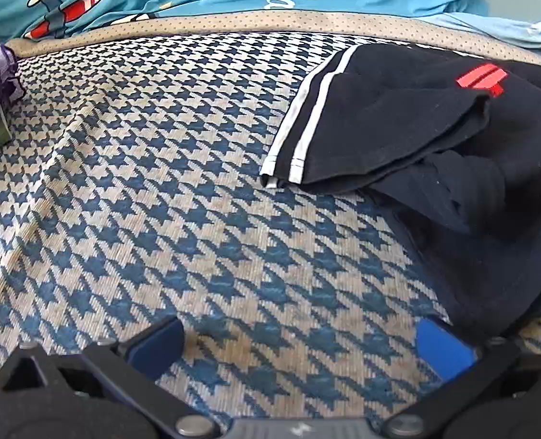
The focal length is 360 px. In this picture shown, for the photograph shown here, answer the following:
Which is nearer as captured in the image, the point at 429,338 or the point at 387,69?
the point at 429,338

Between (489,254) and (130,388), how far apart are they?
0.561 feet

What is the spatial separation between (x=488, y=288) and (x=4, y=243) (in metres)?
0.288

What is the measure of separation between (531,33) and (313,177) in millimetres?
422

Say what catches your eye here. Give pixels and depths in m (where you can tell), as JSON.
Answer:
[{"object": "black garment", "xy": [475, 155]}, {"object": "houndstooth bed cover", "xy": [206, 212], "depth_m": 0.205}]

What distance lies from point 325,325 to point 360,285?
0.094ft

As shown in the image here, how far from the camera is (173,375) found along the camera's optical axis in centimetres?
14.0

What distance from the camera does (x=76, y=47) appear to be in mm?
410

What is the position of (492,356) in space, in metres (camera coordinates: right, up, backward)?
(0.058, -0.036, -0.076)

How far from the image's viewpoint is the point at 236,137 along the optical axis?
254 millimetres

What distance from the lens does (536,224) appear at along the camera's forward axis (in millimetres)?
150

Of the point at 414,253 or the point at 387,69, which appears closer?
the point at 414,253

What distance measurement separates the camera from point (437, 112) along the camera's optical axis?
17.4 centimetres

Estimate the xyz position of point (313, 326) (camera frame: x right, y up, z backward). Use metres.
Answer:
(0.019, -0.048, -0.155)

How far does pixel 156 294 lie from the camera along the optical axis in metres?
0.169

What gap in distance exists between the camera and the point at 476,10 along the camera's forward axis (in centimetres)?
36.1

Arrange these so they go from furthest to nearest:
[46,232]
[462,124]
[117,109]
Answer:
1. [117,109]
2. [46,232]
3. [462,124]

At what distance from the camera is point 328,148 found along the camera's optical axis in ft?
0.743
